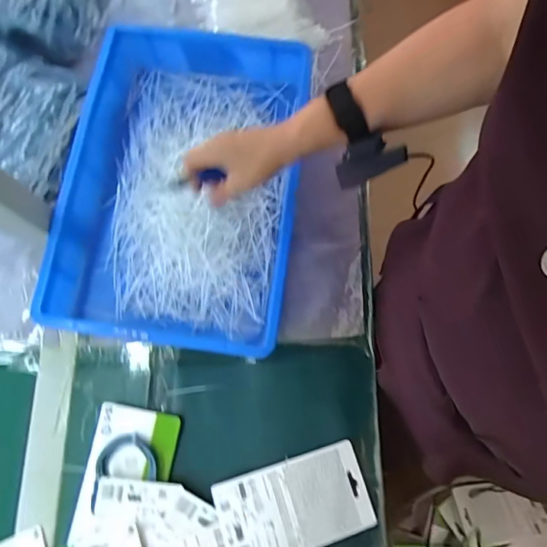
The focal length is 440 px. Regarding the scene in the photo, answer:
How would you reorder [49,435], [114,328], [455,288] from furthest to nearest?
[49,435] > [114,328] > [455,288]

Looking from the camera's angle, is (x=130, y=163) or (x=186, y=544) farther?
(x=130, y=163)

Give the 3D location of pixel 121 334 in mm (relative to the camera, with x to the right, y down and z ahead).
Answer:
(-175, 71, 502)

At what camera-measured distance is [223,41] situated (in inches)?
23.48

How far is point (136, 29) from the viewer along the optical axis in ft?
1.98

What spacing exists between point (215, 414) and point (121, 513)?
153mm

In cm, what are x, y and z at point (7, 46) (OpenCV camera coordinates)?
(-37.3, -31.7, 61.2)

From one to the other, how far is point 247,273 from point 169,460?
0.830 feet

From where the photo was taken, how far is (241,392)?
0.58 metres

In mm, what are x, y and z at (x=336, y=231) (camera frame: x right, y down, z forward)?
(88, -59, 609)

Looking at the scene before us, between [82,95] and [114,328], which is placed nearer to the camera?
[114,328]

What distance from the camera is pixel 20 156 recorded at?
22.73 inches

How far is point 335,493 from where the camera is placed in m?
0.53

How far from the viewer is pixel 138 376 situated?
56.9 cm

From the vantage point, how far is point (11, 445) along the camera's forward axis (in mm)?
568

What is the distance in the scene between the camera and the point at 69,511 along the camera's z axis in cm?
53.5

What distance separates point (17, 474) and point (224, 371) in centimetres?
29.3

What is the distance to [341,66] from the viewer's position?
65.9 cm

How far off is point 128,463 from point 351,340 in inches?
12.58

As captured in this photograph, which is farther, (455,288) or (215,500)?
(215,500)

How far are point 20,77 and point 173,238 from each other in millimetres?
308

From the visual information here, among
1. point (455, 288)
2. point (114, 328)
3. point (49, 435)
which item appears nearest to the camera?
point (455, 288)

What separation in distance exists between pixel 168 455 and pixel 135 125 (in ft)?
1.51
